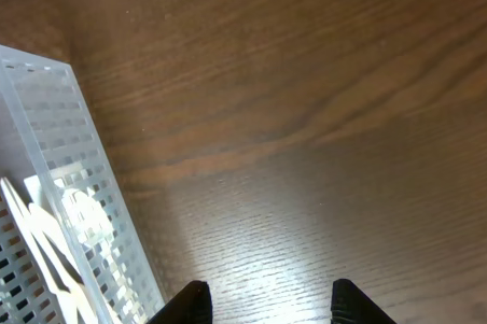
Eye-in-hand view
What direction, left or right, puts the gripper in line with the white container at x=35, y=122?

left

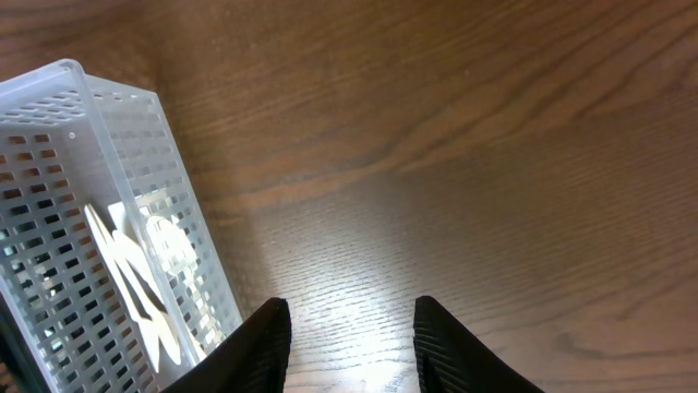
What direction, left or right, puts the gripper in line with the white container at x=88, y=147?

left

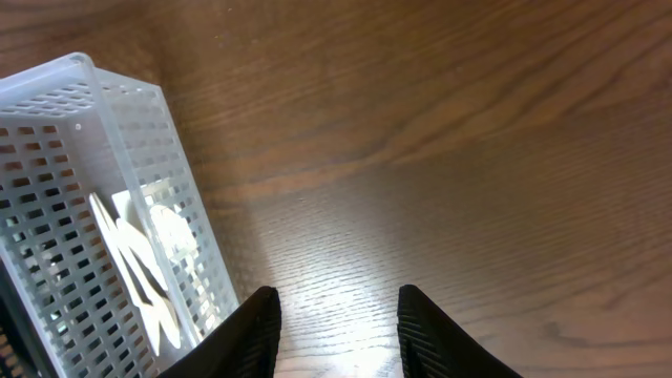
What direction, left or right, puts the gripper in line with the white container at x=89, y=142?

left

